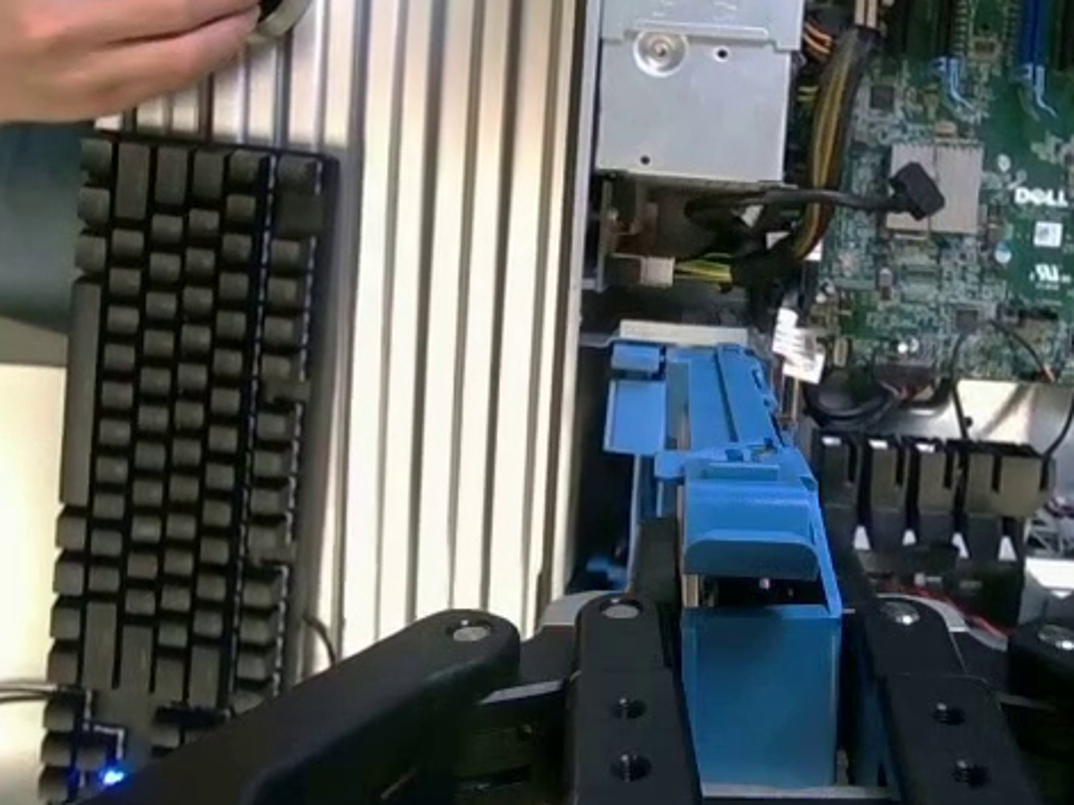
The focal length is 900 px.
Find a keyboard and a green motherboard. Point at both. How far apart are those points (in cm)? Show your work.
Keyboard: at (204, 238), depth ≈ 44.0 cm
Green motherboard: at (1024, 17), depth ≈ 42.9 cm
Difference in the image plane ≈ 41.4 cm
Depth difference = 44.0 − 42.9 = 1.1 cm
Distance = √(difference in the image plane² + depth difference²) = √(41.4² + 1.1²) = 41.4 cm
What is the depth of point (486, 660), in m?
0.097
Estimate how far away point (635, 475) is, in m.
0.345
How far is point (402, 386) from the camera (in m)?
0.485
